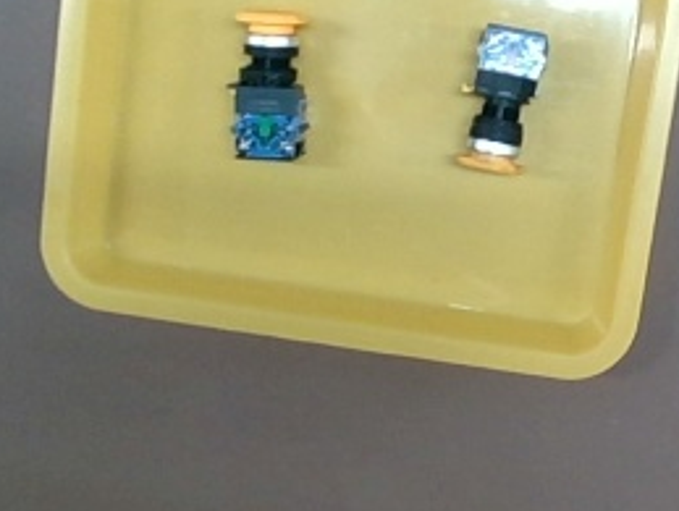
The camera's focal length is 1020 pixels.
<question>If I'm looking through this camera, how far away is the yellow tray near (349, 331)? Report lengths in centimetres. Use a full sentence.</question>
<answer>The distance between the lens and the yellow tray near (349, 331) is 57.5 cm.</answer>
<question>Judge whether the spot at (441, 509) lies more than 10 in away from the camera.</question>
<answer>Yes.</answer>
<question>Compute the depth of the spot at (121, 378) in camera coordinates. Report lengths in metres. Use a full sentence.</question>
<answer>The spot at (121, 378) has a depth from the camera of 0.631 m.</answer>
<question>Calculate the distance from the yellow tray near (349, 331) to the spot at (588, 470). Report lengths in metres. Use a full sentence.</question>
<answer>The spot at (588, 470) lies at a distance from the yellow tray near (349, 331) of about 0.161 m.</answer>
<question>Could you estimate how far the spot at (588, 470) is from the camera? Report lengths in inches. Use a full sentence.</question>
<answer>Seen from the camera, the spot at (588, 470) lies at a depth of 22.9 in.</answer>
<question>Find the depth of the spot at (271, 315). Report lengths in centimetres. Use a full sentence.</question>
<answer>Along the camera's viewing axis, the spot at (271, 315) is 58.2 cm out.</answer>
